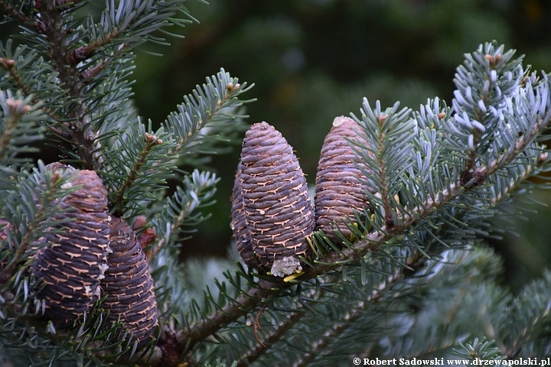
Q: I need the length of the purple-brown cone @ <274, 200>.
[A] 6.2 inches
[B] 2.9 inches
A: B
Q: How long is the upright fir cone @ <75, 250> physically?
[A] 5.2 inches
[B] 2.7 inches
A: B
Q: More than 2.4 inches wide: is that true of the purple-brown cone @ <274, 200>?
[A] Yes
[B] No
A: B
